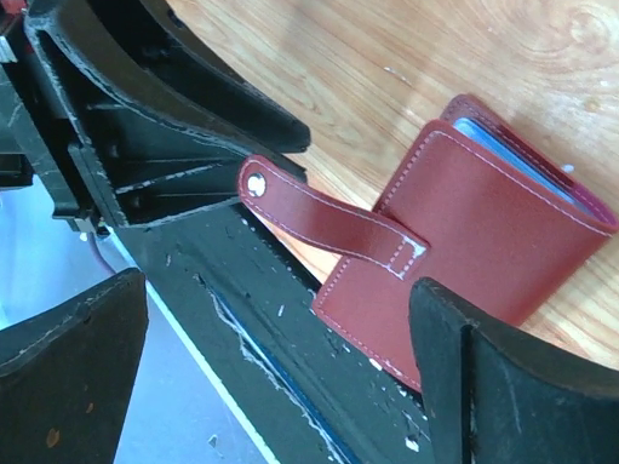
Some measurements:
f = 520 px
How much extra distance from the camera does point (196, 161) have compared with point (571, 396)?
14.5 cm
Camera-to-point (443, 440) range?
11.2 cm
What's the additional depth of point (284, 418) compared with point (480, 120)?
12.4 cm
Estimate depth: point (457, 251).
19.1 cm
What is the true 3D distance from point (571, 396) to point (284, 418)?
28.6 cm
